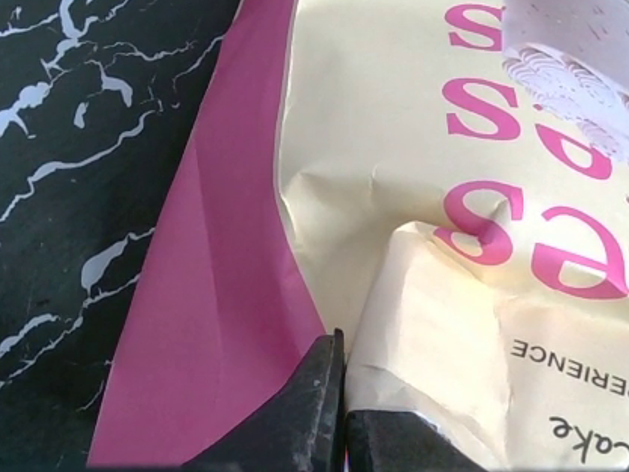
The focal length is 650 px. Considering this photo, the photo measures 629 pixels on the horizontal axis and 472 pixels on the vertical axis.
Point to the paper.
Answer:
[540,180]

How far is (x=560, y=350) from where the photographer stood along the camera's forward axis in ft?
0.408

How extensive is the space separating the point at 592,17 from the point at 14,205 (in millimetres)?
225

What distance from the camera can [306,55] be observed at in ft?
0.515

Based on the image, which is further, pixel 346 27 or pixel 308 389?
pixel 346 27

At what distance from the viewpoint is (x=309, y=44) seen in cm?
15.8

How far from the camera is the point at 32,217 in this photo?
0.900 feet

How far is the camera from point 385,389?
0.108m

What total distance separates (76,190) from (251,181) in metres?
0.155

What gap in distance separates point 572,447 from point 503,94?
81 millimetres

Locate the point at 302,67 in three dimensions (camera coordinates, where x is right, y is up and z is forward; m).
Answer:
(-0.002, 0.039, 0.156)

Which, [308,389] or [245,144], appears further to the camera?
[245,144]

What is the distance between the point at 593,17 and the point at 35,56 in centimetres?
21.9

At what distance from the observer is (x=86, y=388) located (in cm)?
27.3

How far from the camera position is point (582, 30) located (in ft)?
0.583

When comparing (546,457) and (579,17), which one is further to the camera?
(579,17)

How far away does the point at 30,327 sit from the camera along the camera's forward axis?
10.57 inches

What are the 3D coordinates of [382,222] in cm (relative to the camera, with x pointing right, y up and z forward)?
(1.4, 0.3, 13.7)
